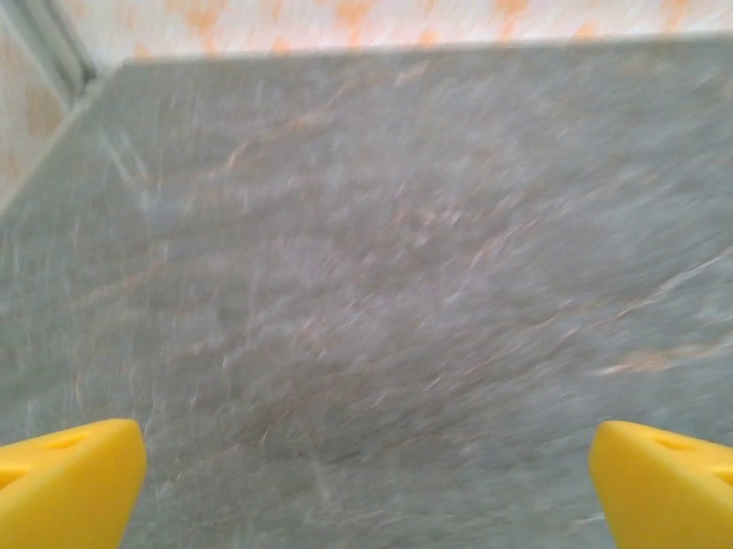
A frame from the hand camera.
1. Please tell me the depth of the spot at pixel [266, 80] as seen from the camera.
It's roughly 38.8cm from the lens.
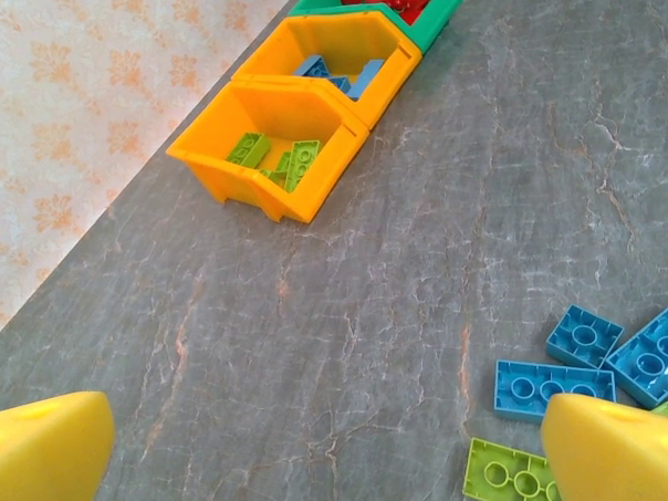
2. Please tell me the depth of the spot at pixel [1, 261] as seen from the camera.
It's roughly 53.0cm from the lens.
